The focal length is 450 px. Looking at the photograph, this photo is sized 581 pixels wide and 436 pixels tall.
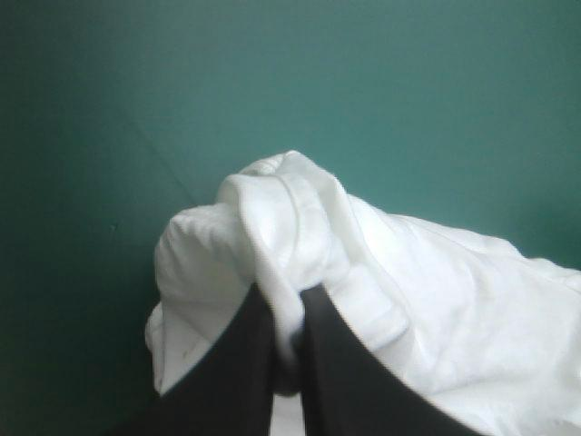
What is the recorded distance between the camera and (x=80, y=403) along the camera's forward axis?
18.7cm

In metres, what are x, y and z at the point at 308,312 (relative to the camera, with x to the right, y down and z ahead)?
(0.005, 0.026, 0.097)

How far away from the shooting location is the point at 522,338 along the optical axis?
228 mm

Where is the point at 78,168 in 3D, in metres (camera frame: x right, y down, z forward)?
(-0.093, -0.012, 0.203)

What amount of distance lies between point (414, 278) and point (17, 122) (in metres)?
0.190

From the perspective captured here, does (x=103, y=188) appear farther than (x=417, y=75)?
No

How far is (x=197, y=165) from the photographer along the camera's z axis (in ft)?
0.720

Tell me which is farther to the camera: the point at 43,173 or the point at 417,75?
the point at 417,75

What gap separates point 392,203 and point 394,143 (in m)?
0.035

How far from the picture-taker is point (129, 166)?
21.0 cm

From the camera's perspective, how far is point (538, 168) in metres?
0.284

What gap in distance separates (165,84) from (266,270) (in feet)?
0.484

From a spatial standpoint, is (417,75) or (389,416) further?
(417,75)

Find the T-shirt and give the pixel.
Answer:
[300,227]

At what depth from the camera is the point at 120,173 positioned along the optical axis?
0.208m

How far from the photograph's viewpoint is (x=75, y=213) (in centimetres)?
19.9

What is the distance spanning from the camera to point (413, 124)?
26.2 centimetres
